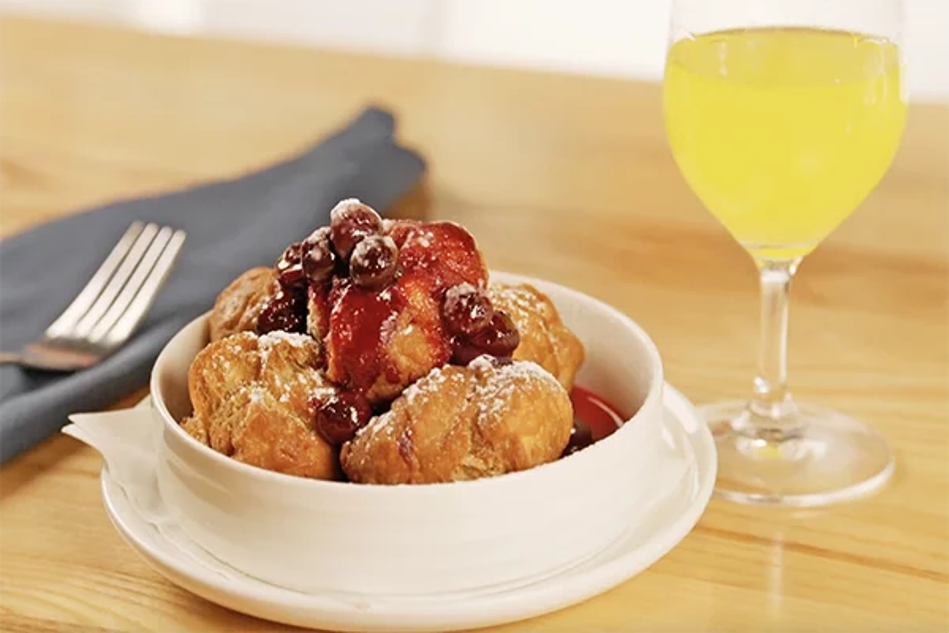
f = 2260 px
(1) How far from the camera would you say the yellow drink is?
(A) 29 inches (B) 14 inches
Solution: (A) 29 inches
(2) Tell me the distance between the camera and the point at 332,347.
(A) 26 inches (B) 13 inches (C) 53 inches
Solution: (A) 26 inches
(3) What's the camera's distance to the golden brown crust near 464,426?
(A) 9 inches (B) 25 inches (C) 15 inches
Solution: (B) 25 inches
(4) Which is nearest the camera out of the glass base and the bowl rim?
(A) the glass base (B) the bowl rim
Solution: (B) the bowl rim
(5) The white bowl is less than 50 inches from camera, true?
(A) Yes (B) No
Solution: (A) Yes
(6) Find the distance between the point at 824,117 and the camera.
(A) 15 inches (B) 29 inches
Solution: (B) 29 inches
(7) How far does the camera sit from the point at 98,222?
(A) 38 inches (B) 61 inches (C) 99 inches (D) 160 inches
Solution: (A) 38 inches
